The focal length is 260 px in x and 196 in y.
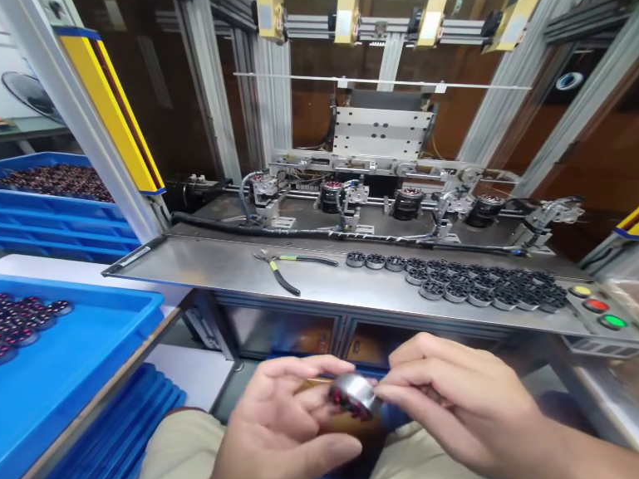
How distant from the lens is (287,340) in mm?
1109

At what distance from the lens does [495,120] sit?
1.027 metres

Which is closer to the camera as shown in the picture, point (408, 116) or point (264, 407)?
point (264, 407)

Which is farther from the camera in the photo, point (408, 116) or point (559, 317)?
point (408, 116)

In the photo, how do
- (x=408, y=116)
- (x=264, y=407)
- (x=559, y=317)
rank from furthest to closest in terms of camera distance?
(x=408, y=116), (x=559, y=317), (x=264, y=407)

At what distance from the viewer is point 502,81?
0.937 metres

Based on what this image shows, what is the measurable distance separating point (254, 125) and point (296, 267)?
1.041 metres

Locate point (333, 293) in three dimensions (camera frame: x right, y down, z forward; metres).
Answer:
(0.022, 0.115, 0.415)

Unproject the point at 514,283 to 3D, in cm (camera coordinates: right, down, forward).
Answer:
(33.3, 9.9, 43.4)

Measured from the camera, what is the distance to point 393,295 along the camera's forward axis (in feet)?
1.343

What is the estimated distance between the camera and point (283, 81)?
3.487ft

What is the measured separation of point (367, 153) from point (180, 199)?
544 millimetres

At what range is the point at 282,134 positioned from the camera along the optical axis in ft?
3.960

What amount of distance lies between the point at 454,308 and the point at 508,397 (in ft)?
0.947

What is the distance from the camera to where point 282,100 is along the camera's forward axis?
1.105 metres

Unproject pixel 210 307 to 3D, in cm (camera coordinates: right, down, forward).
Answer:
(-29.2, 24.2, 69.4)

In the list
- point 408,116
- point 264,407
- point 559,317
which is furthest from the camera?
point 408,116

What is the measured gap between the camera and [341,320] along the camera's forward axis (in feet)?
2.292

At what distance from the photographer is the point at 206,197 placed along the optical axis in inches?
27.93

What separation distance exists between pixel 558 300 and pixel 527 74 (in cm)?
105.1

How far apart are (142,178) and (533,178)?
1.011 meters

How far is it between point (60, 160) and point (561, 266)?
1493 millimetres
